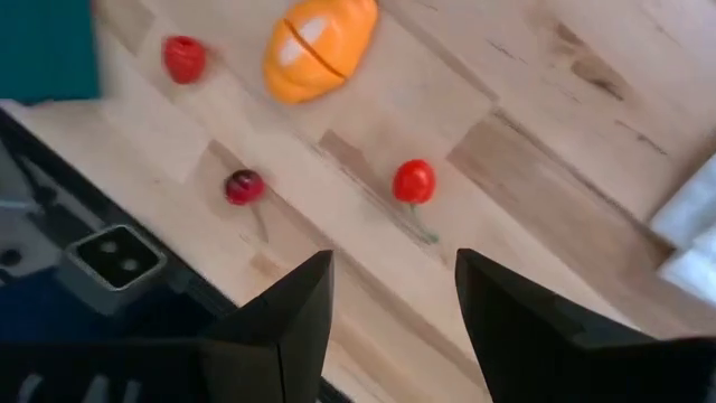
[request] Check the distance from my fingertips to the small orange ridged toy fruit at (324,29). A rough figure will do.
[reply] 122 mm
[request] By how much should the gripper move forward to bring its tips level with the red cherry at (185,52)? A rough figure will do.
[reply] 126 mm
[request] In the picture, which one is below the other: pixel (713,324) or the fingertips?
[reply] Pixel (713,324)
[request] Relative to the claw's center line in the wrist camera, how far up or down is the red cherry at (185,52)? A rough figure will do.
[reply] Up 64 mm
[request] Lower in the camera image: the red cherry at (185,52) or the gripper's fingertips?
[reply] The gripper's fingertips
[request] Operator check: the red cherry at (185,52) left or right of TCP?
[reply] Left
